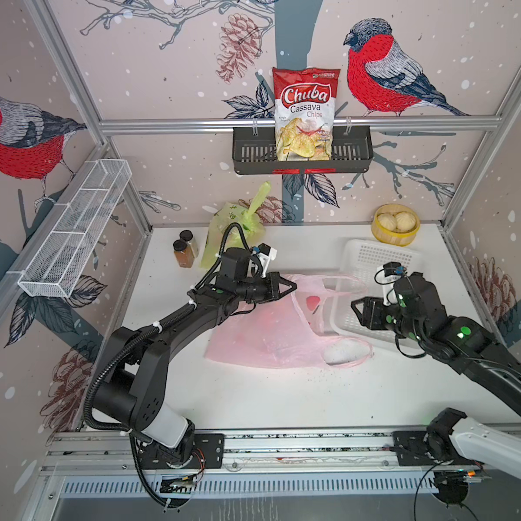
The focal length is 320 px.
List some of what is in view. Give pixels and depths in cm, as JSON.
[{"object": "green avocado print plastic bag", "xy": [229, 212], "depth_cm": 98.5}, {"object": "pink plastic bag", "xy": [283, 331], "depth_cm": 87.5}, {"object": "brown spice jar", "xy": [184, 255], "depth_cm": 105.8}, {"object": "yellow bowl with buns", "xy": [393, 224], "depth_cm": 115.2}, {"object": "white wire mesh shelf", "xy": [107, 176], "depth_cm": 94.3}, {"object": "Chuba cassava chips bag", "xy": [304, 129], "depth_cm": 86.7}]
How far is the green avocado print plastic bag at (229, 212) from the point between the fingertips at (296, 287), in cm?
32.8
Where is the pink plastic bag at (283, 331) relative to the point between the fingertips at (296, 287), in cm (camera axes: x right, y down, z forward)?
-3.4, 12.4, 3.4
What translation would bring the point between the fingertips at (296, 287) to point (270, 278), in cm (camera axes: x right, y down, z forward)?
-6.7, -3.0, -8.0
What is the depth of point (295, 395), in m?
0.822
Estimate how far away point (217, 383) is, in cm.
86.1
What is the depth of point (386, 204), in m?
1.225
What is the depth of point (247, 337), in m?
0.918
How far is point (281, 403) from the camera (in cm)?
81.9
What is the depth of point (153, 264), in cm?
112.3
